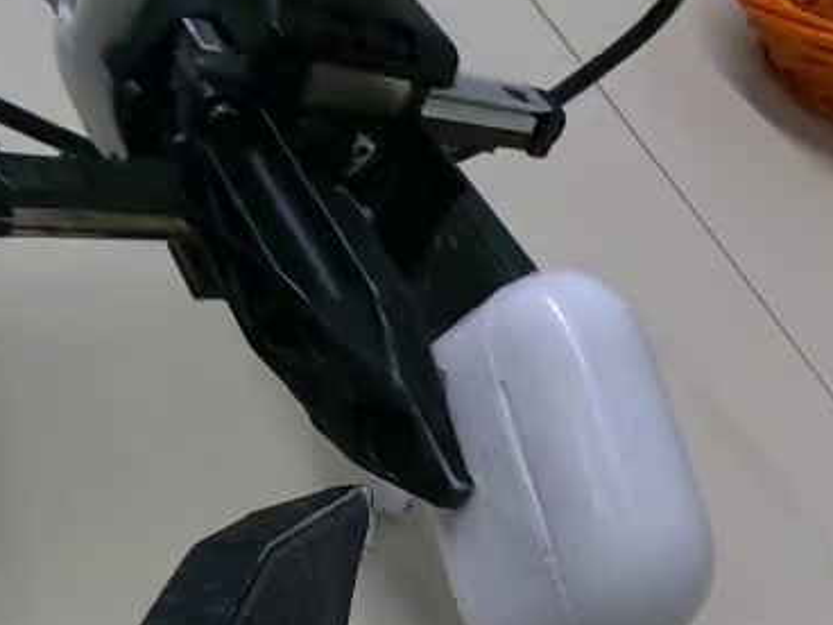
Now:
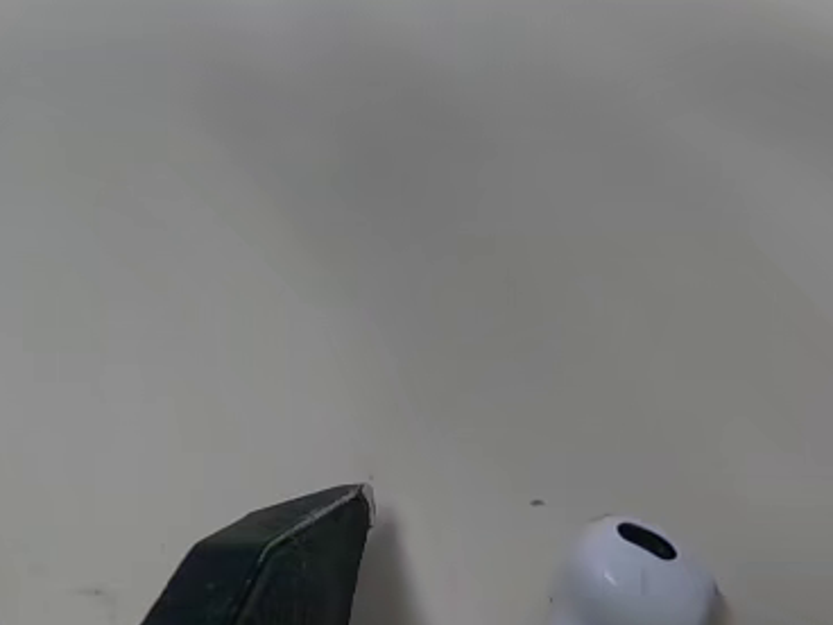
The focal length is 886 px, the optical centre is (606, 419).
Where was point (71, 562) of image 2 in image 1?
[193, 430]
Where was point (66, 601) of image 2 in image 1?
[191, 443]
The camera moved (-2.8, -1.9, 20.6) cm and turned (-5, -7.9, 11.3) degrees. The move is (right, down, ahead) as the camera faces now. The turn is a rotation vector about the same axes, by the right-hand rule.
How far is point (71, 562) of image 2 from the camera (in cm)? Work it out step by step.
Same point in image 1: (193, 430)
Lens distortion: small
Without the rotation = (193, 430) rotated by (5, 7.9, -11.3) degrees = (335, 419)
Shift in x = 335 - 71 = 264 px
Pixels from centre = 335 - 606 = -271 px
Depth = (focal length · move right - pixels from centre · move ahead) / shift = (886 · (-2.8) - (-271) · 20.6) / 264 = (-2480.8 - (-5582.6)) / 264 = 3101.8 / 264 = 11.7 cm
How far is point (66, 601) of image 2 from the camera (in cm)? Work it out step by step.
Same point in image 1: (191, 443)
Lens distortion: small
Without the rotation = (191, 443) rotated by (5, 7.9, -11.3) degrees = (336, 432)
Shift in x = 336 - 66 = 270 px
Pixels from centre = 336 - 606 = -270 px
Depth = (focal length · move right - pixels from centre · move ahead) / shift = (886 · (-2.8) - (-270) · 20.6) / 270 = (-2480.8 - (-5562)) / 270 = 3081.2 / 270 = 11.4 cm
